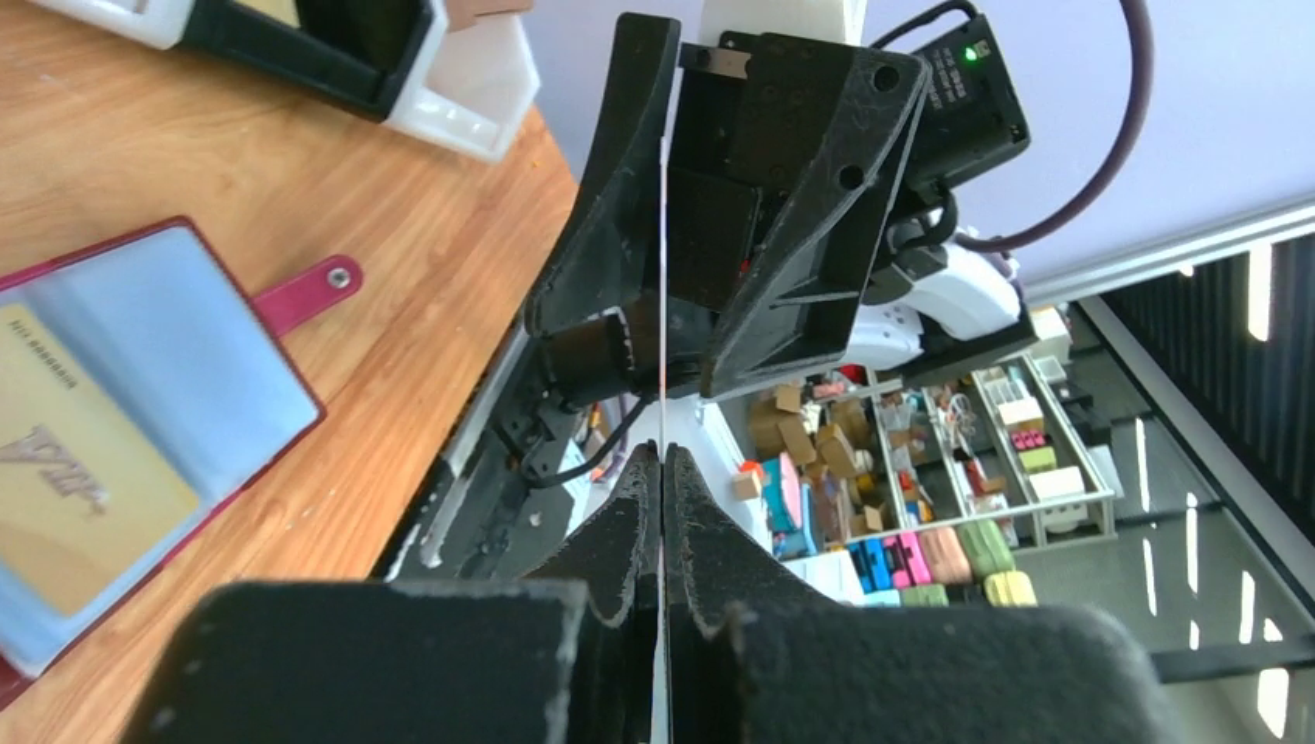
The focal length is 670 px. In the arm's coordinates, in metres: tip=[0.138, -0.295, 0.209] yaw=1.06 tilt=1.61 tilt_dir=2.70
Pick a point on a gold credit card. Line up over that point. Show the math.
Gold credit card: pixel (98, 496)
Going straight down, the gripper lands at: (112, 625)
Error right in the picture ≈ -0.030 m
Error up in the picture ≈ 0.029 m
Picture right, in the arm's axes = (cos(yaw), sin(yaw)) = (cos(1.06), sin(1.06)) = (0.489, 0.872)
Picture up, in the arm's axes = (-sin(yaw), cos(yaw)) = (-0.872, 0.489)
Move = error right · picture right + error up · picture up = -0.030 · (0.489, 0.872) + 0.029 · (-0.872, 0.489) = (-0.040, -0.012) m
New position = tip + move = (0.138, -0.295) + (-0.040, -0.012) = (0.098, -0.307) m
Distance to move = √((-0.040)² + (-0.012)²) = 0.042 m
Lined up to begin with (within 0.02 m)? 0.042 ≥ 0.02, so no
